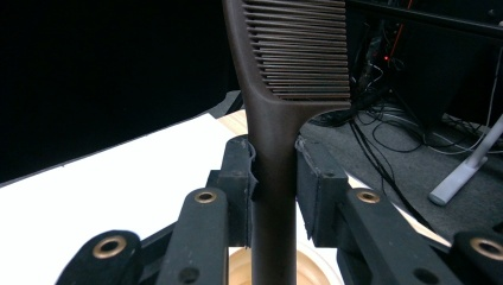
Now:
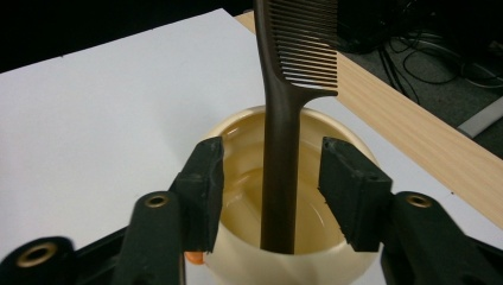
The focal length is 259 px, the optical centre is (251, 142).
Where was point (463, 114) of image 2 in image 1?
[433, 180]
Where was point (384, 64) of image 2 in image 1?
[356, 136]
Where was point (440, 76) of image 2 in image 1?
[407, 145]
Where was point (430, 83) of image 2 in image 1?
[399, 152]
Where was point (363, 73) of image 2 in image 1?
hidden
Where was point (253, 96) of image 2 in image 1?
hidden
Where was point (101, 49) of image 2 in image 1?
[98, 155]
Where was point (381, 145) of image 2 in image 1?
hidden
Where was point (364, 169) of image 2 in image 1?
on the gripper
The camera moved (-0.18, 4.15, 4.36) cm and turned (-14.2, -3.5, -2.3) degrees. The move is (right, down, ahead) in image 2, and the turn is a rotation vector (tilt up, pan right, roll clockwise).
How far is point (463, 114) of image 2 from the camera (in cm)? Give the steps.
Same point in image 1: (433, 180)
Lens distortion: small
Without the rotation = (433, 180) rotated by (14.2, 3.5, 2.3) degrees = (455, 124)
Shift in y = 124 - 114 = 10 px
Pixels from centre = 124 - 142 = -18 px
Depth = (focal length * move down - pixels from centre * move ahead) / shift = (259 * 4.15 - (-18) * 4.36) / 10 = (1074.85 - (-78.48)) / 10 = 1153.33 / 10 = 115.3 cm
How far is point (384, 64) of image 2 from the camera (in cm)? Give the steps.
Same point in image 1: (356, 136)
Lens distortion: small
Without the rotation = (356, 136) rotated by (14.2, 3.5, 2.3) degrees = (381, 74)
Shift in y = 74 - 64 = 10 px
Pixels from centre = 74 - 142 = -68 px
Depth = (focal length * move down - pixels from centre * move ahead) / shift = (259 * 4.15 - (-68) * 4.36) / 10 = (1074.85 - (-296.48)) / 10 = 1371.33 / 10 = 137.1 cm
